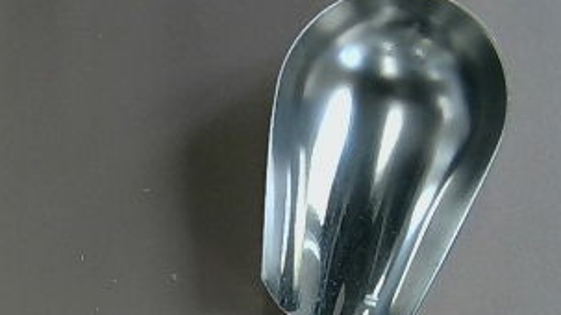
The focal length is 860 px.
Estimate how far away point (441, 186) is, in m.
0.36
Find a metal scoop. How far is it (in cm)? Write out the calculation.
Location: (389, 102)
Edge pixels: (283, 64), (505, 96)
Size in the image = sqrt((505 - 283)**2 + (96 - 64)**2) = 224 px
True size ~ 9.2 cm
Distance from the camera = focal length * true size / size in the image = 860 * 9.2 / 224 = 35.3 cm
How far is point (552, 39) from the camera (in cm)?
39.6
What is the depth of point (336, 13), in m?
0.35
